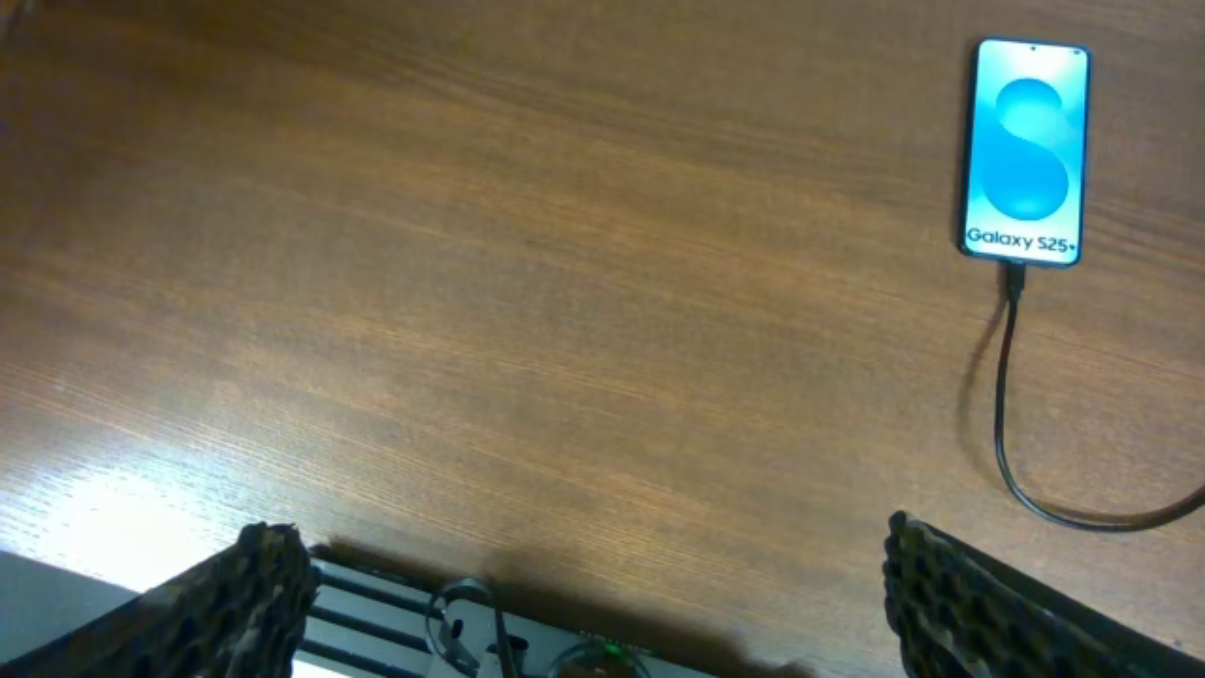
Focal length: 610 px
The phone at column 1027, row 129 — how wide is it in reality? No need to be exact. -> 8 cm
